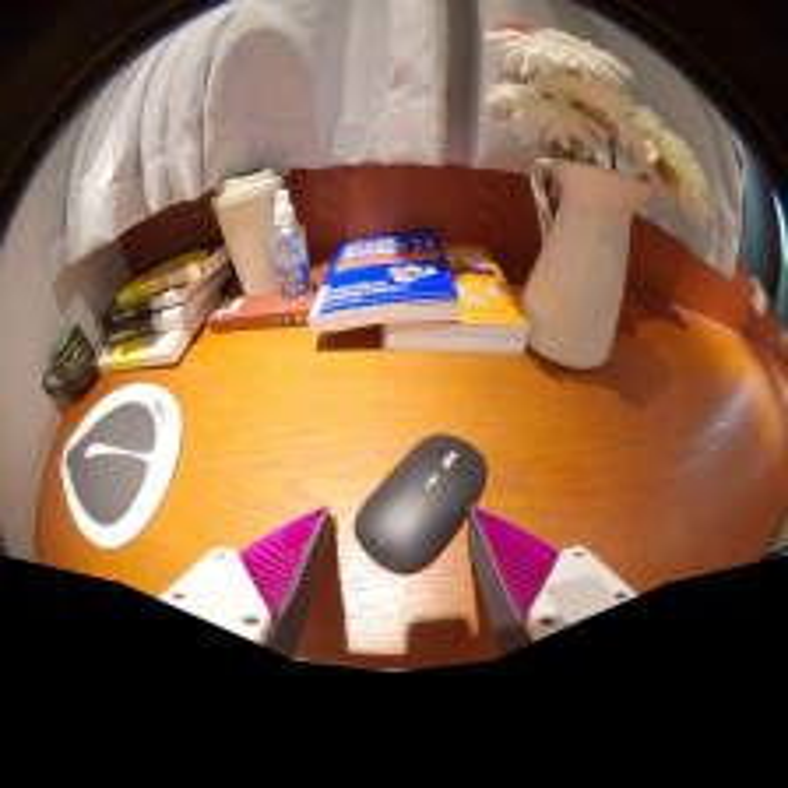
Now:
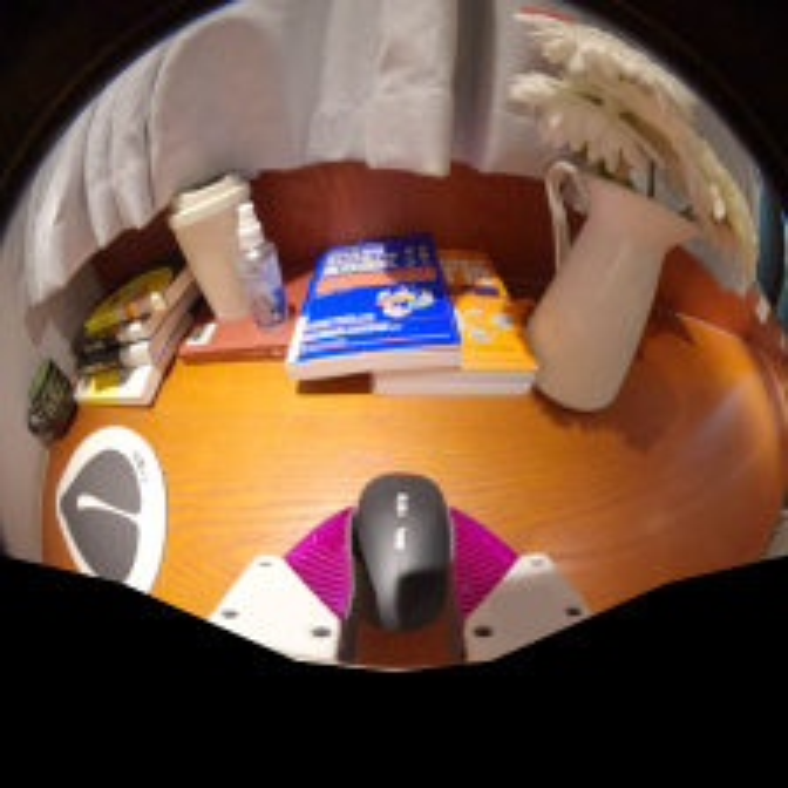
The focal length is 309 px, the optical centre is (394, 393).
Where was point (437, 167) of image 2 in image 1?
[435, 158]
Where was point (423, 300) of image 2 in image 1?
[428, 272]
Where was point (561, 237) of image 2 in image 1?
[545, 222]
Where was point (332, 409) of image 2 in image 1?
[347, 361]
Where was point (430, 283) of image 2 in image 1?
[434, 261]
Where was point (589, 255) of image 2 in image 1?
[564, 225]
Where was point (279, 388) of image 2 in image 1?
[300, 346]
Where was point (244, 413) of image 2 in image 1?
[266, 365]
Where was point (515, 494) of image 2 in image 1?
[514, 430]
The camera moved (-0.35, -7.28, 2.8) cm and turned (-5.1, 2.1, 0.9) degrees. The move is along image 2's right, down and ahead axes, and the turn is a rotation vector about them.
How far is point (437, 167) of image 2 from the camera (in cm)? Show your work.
Same point in image 1: (435, 158)
Lens distortion: too large to triangulate
Depth ≈ 16.4 cm
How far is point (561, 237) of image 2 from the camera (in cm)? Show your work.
Same point in image 1: (545, 222)
Lens distortion: too large to triangulate
Depth ≈ 24.9 cm
